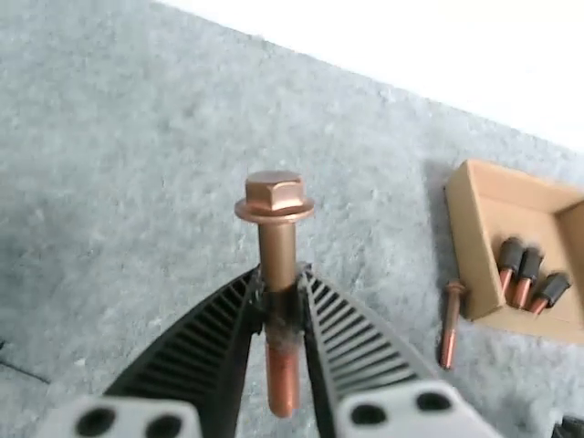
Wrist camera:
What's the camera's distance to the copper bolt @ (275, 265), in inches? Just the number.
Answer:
4.4
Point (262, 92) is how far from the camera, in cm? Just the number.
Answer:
42.8
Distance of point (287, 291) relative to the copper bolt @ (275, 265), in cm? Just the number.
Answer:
0.9
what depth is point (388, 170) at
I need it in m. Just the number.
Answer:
0.416
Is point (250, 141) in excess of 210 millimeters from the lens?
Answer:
yes
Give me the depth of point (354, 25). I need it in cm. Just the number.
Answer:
45.1
